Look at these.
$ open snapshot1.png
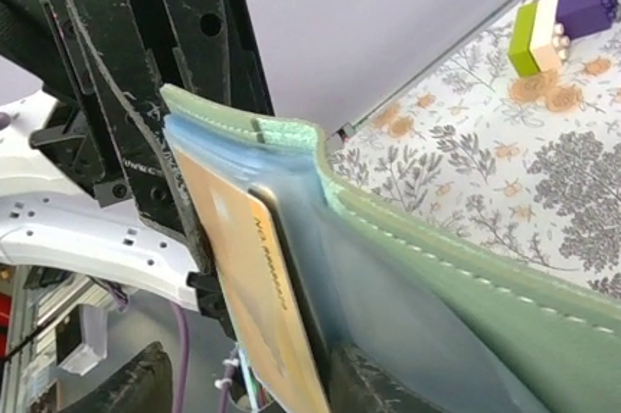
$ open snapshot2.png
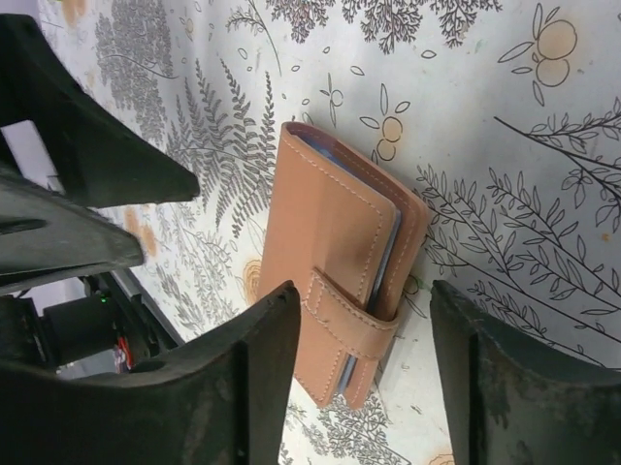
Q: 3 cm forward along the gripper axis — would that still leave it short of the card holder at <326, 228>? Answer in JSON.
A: {"value": false}
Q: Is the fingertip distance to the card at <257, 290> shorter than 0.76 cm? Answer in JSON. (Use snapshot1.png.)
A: {"value": false}
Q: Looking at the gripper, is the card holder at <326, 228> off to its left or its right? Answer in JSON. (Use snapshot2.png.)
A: {"value": "left"}
